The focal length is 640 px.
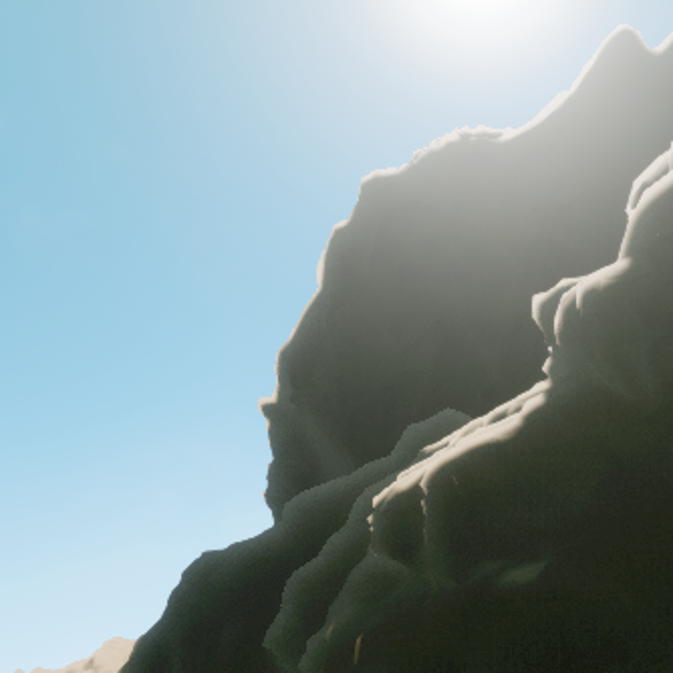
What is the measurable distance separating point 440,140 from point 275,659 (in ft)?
122

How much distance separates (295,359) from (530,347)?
16.0 metres

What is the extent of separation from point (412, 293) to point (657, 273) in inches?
1199

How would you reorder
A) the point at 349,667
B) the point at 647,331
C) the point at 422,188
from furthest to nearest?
1. the point at 422,188
2. the point at 349,667
3. the point at 647,331

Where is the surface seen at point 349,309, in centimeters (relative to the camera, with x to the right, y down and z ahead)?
(50, -176, 4127)

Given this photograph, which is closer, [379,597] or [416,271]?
[379,597]

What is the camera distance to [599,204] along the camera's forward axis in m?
39.4

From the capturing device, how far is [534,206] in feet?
130

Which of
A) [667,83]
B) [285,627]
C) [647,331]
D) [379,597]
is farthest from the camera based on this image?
[667,83]

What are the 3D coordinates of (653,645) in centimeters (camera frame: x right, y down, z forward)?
(387, 389, 919)

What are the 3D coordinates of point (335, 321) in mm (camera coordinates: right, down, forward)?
(-378, -1008, 41520)

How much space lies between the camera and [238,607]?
75.9 feet

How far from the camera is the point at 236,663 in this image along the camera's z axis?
21.7m

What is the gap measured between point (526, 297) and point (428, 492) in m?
30.4

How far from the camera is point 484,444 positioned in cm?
1019

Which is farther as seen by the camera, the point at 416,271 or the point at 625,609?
the point at 416,271

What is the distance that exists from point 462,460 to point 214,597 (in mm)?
17358

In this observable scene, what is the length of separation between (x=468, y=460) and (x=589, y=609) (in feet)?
8.03

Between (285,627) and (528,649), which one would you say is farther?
(285,627)

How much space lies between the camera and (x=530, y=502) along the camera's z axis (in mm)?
9999

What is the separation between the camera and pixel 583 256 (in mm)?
38798

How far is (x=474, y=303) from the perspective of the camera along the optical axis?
128 feet

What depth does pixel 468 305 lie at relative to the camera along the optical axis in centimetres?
3893
